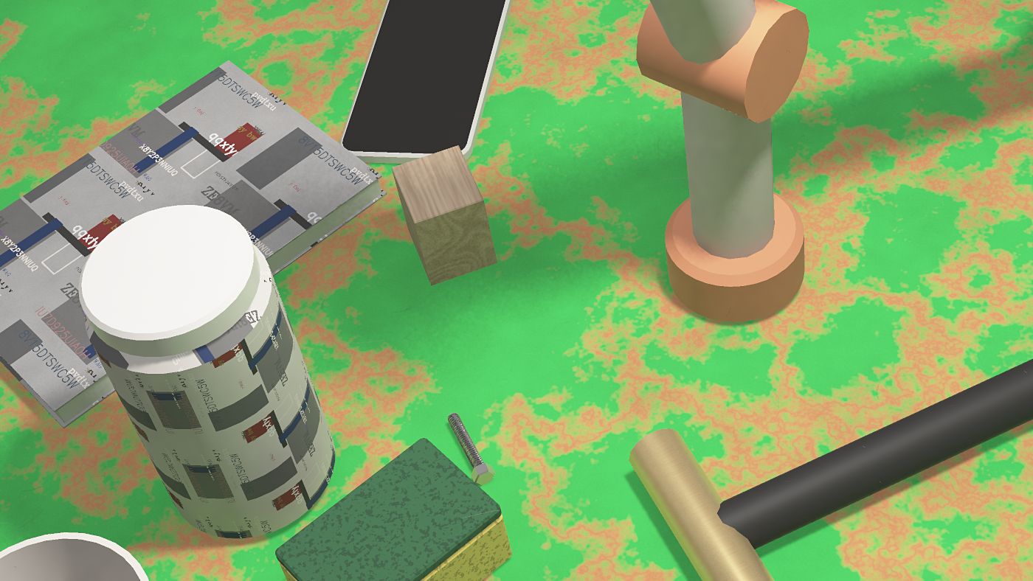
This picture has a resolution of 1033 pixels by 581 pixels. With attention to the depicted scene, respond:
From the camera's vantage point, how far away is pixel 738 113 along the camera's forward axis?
29.34 inches

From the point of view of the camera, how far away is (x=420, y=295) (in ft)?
2.941

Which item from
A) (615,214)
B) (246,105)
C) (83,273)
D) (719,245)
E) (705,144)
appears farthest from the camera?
(246,105)

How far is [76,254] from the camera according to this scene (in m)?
0.929

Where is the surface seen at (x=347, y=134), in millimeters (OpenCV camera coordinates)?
(-95, -88, 971)

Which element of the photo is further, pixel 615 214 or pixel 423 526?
pixel 615 214

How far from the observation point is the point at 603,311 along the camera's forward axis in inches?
34.36

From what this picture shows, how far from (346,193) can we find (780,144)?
0.236 meters

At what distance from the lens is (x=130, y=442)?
859mm

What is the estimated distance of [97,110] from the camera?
3.366ft

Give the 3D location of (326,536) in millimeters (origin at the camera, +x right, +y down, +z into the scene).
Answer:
(-83, 108, 758)

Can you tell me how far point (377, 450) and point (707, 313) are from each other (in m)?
0.176

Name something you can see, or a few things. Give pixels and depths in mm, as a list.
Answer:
- jar [208,369]: 714 mm
- block [445,214]: 865 mm

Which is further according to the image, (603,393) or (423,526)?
(603,393)

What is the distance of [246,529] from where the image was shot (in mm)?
800

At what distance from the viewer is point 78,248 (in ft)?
3.056

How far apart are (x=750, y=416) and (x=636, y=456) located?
0.217 feet

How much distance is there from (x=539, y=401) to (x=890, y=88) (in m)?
0.276
